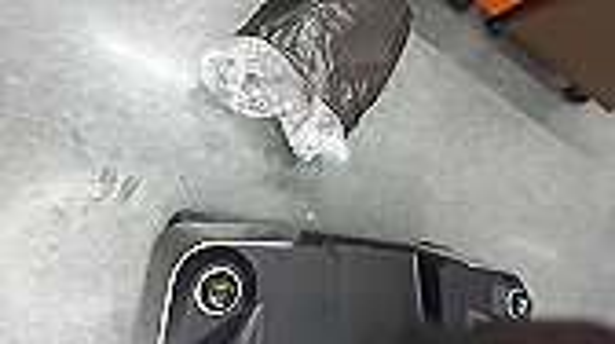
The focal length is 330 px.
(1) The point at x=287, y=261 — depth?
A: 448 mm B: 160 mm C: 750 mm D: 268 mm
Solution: A
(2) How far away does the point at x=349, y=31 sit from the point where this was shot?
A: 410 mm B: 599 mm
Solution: B
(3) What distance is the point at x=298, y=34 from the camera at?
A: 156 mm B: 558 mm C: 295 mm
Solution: B
